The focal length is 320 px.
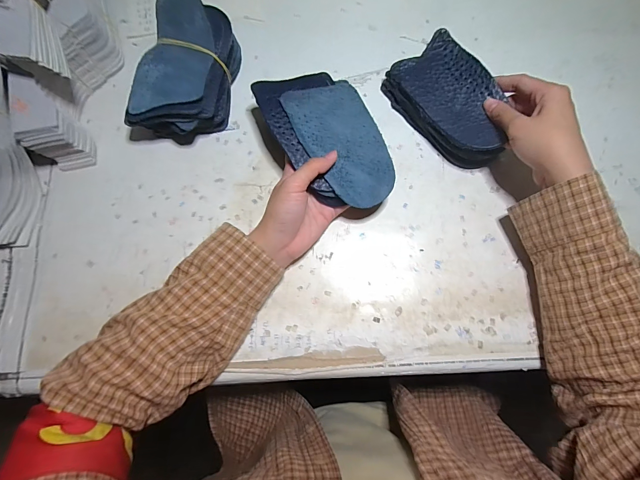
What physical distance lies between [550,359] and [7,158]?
584 millimetres

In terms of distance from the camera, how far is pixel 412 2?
16.70 inches

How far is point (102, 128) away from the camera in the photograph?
0.405 m

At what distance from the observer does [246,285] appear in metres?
0.299

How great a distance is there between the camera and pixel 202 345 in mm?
292

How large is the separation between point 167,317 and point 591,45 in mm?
593

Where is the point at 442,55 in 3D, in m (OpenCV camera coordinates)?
(0.135, -0.200, 0.347)

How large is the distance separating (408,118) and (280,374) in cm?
31.7

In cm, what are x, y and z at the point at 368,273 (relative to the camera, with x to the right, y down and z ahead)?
(5.3, 3.7, 33.7)

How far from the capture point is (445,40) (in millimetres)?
348

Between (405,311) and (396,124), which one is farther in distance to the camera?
(396,124)

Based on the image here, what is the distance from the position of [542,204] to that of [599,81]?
245mm

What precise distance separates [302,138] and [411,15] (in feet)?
0.831

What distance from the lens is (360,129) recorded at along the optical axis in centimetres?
32.3

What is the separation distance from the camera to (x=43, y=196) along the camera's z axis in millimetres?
386

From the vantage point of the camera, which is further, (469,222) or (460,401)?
(460,401)

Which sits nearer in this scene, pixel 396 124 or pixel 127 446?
pixel 127 446

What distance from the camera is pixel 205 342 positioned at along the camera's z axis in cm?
29.2

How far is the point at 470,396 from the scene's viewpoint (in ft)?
1.410

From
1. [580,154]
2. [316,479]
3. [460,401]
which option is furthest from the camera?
[460,401]

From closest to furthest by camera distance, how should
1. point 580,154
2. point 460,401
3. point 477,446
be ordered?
point 580,154, point 477,446, point 460,401

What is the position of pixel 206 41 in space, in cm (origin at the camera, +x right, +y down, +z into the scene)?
(-11.8, -21.1, 35.8)

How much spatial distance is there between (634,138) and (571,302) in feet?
0.806
